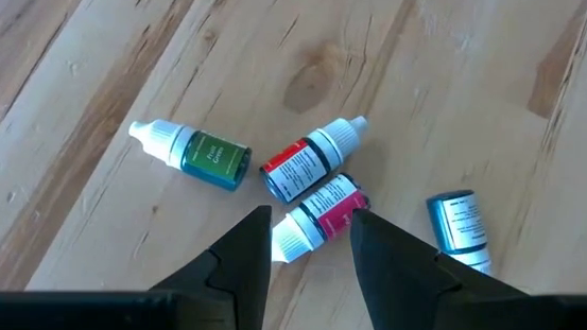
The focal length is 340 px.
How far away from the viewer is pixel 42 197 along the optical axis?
139mm

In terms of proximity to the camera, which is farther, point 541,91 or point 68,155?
point 541,91

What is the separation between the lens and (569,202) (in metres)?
0.162

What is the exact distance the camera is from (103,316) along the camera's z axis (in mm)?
34

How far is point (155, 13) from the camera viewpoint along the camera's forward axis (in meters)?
0.157

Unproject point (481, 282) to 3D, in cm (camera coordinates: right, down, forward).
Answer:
(3.5, 2.2, 6.3)

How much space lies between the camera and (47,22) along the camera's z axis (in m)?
0.151

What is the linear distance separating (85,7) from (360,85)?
0.431ft

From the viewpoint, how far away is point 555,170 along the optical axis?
0.539ft

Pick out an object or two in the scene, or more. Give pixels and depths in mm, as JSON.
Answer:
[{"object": "pink bottle", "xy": [315, 214], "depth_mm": 131}, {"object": "red bottle", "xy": [310, 161], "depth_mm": 137}, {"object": "blue bottle", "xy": [459, 226], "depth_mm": 141}, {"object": "green bottle", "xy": [194, 154], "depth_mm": 133}]

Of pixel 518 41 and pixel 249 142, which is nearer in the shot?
pixel 249 142

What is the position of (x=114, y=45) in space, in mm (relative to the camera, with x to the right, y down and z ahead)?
(-81, -54, 152)

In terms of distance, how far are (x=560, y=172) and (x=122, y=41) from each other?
0.700ft

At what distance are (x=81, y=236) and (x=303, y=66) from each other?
120 mm

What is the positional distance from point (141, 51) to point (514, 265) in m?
0.193

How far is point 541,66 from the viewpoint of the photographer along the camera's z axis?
0.567 ft

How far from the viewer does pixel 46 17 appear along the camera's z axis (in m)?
0.151
